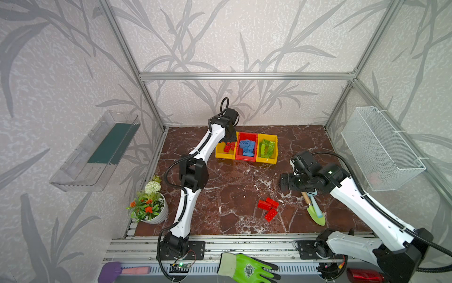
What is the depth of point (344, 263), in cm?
71.0
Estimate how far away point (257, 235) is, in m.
0.816
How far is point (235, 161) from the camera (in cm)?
104.8
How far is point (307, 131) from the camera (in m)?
1.205
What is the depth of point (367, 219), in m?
0.442
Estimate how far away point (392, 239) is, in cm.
39.9
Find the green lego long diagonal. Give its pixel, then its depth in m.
(262, 149), 1.048 m
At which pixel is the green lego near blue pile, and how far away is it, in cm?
(271, 146), 109.0 cm
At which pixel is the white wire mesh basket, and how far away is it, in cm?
(384, 159), 65.0 cm
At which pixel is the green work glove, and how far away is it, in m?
(240, 267), 0.702 m
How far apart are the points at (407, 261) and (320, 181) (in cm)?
22.8
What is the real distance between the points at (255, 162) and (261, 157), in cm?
4.9
